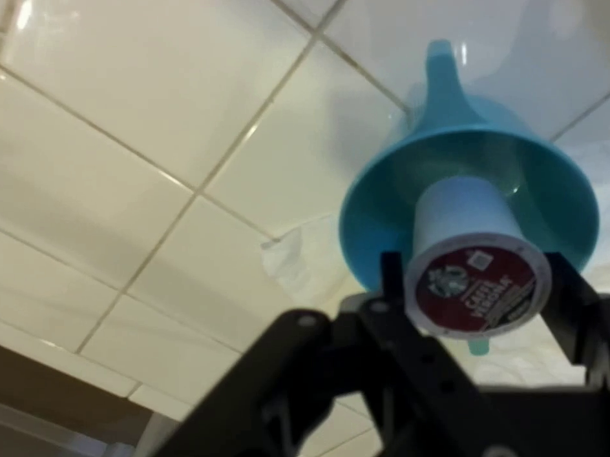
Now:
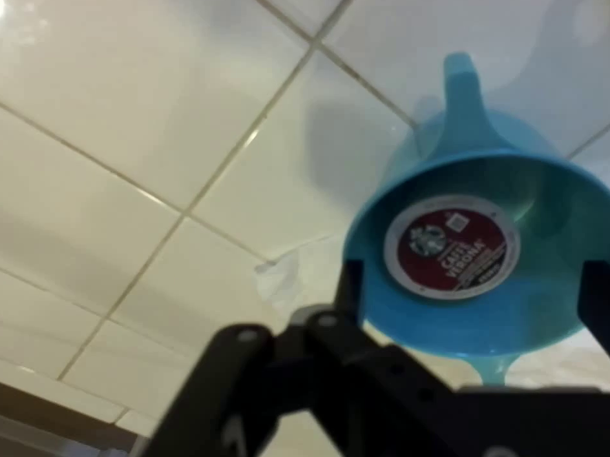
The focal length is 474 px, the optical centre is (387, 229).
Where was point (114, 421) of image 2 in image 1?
[127, 396]
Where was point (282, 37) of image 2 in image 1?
[287, 29]
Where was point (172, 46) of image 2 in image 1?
[190, 36]
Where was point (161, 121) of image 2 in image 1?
[178, 105]
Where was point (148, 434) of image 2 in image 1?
[158, 409]
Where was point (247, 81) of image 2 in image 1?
[256, 69]
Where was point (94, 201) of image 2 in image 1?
[115, 180]
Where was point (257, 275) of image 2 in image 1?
[263, 252]
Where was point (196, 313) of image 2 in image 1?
[206, 289]
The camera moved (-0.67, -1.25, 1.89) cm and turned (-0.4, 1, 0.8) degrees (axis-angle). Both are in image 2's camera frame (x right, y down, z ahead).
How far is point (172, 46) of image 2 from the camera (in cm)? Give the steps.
In image 1: (190, 36)
Lens distortion: small
With the camera's turn undone = (190, 36) rotated by (0.4, -1, -0.8) degrees = (177, 34)
Disparity in y = 34 - 46 = -12 px
Pixels from centre = 34 - 229 = -195 px
Depth = (focal length * move down - pixels from centre * move ahead) / disparity = (474 * (-1.25) - (-195) * 1.89) / (-12) = (-592.5 - (-368.55)) / (-12) = -223.95 / (-12) = 18.7 cm
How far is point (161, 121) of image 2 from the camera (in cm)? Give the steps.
In image 1: (178, 105)
Lens distortion: small
With the camera's turn undone = (178, 105) rotated by (0.4, -1, -0.8) degrees = (166, 103)
Disparity in y = 103 - 121 = -18 px
Pixels from centre = 103 - 229 = -126 px
Depth = (focal length * move down - pixels from centre * move ahead) / disparity = (474 * (-1.25) - (-126) * 1.89) / (-18) = (-592.5 - (-238.14)) / (-18) = -354.36 / (-18) = 19.7 cm
